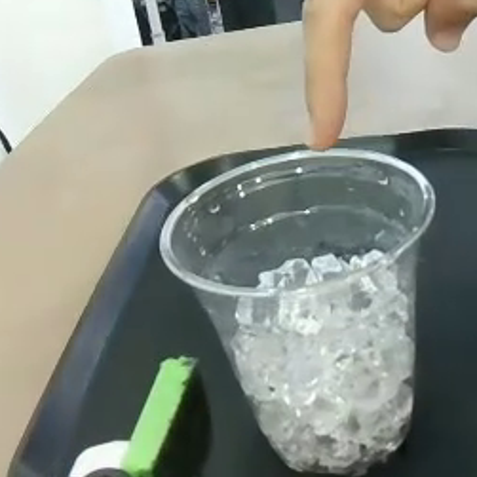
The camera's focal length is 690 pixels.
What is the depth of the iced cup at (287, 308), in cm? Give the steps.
Physical span ~ 10.6 cm
Edge pixels: (272, 445), (305, 152)
Apparent span = sqrt((305 - 272)**2 + (445 - 152)**2) = 295 px
Distance from the camera = focal length * physical span / apparent span = 690 * 10.6 / 295 = 24.8 cm
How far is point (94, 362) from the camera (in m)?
0.32
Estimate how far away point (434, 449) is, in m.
0.24
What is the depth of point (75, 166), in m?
0.57
